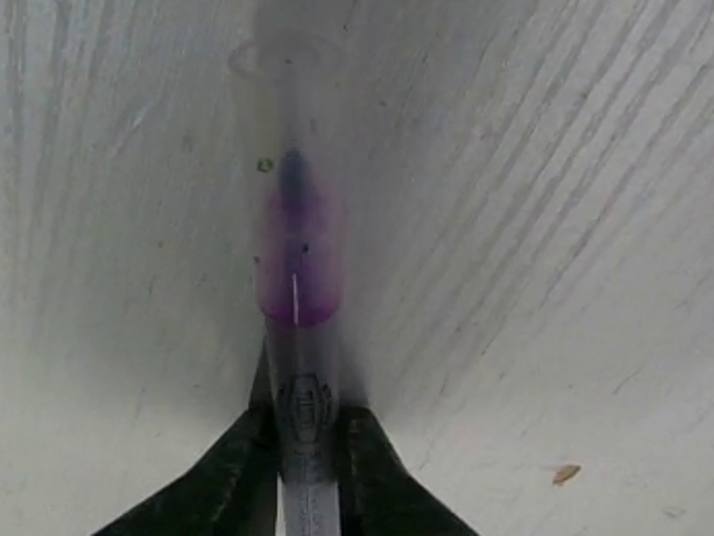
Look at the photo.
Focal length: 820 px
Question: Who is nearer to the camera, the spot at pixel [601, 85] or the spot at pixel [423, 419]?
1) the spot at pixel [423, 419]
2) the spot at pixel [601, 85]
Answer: 2

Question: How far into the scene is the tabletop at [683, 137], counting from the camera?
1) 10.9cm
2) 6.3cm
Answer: 1

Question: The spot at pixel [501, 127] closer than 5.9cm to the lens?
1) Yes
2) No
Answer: 2

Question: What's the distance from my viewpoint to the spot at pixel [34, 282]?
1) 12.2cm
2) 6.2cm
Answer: 1

